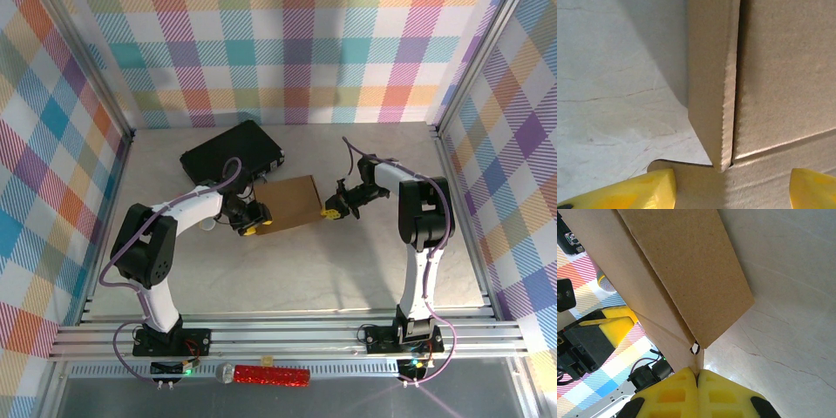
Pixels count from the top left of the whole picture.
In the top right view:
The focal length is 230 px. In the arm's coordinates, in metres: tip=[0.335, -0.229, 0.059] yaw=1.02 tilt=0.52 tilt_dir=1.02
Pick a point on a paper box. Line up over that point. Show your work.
Paper box: pixel (822, 46)
Going straight down, the gripper lands at: (730, 177)
Offset right in the image ~ 0.042 m
Offset up in the image ~ 0.049 m
Image right, in the arm's axes = (cos(yaw), sin(yaw)) = (cos(1.02), sin(1.02)) = (0.523, 0.852)
Image up, in the arm's axes = (-sin(yaw), cos(yaw)) = (-0.852, 0.523)
Move = offset right * image right + offset up * image up = 0.042 * (0.523, 0.852) + 0.049 * (-0.852, 0.523) = (-0.020, 0.061) m
Target = tip + move = (0.335, -0.229) + (-0.020, 0.061) = (0.315, -0.168) m
Distance to move = sqrt((-0.020)**2 + 0.061**2) = 0.064 m
Already lined up (within 0.02 m)? 0.064 >= 0.02, so no
